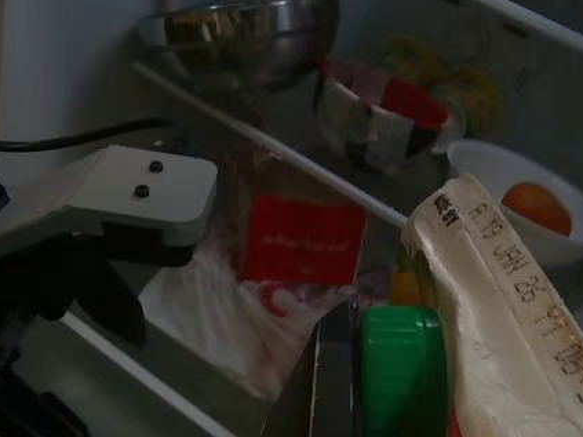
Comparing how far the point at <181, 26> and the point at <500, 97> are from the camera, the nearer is the point at <181, 26>.
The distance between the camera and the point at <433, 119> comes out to 18.5 inches.
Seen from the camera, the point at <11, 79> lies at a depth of 17.8 inches.
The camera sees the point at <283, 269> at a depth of 20.0 inches.
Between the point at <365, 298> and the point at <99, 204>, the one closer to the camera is the point at <99, 204>.
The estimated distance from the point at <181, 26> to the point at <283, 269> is 8.7 inches.
